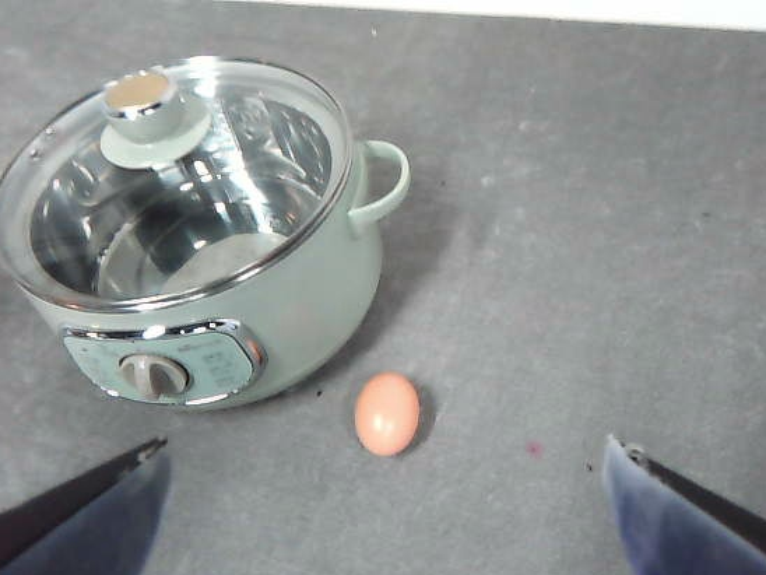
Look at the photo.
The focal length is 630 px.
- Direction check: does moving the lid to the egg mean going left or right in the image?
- Right
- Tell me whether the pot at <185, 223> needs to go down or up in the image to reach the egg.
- Down
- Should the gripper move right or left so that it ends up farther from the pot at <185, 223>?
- Right
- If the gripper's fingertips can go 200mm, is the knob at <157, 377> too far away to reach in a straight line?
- Yes
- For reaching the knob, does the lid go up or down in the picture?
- Down
